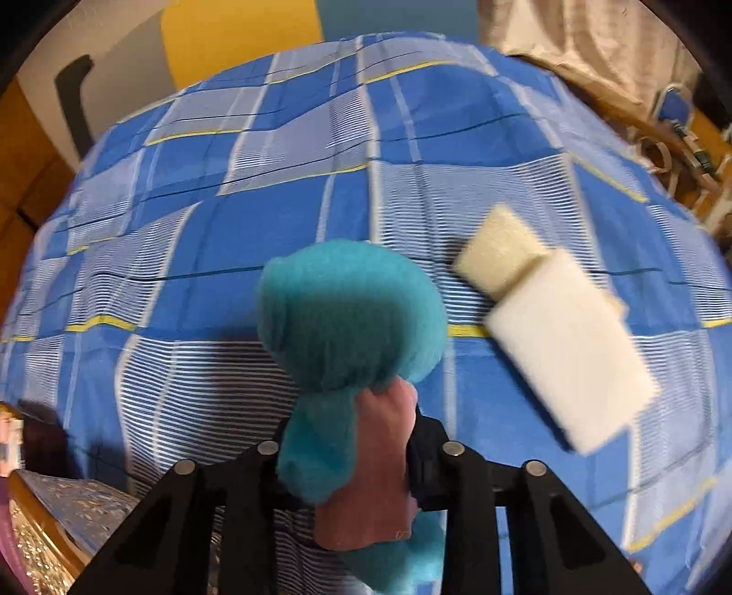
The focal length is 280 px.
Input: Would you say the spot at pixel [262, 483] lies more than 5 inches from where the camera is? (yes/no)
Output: no
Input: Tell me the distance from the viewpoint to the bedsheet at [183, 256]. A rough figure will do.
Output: 7 inches
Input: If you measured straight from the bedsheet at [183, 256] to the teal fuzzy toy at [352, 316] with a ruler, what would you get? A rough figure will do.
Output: 7 inches
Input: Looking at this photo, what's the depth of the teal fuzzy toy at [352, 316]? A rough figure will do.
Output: 3 inches
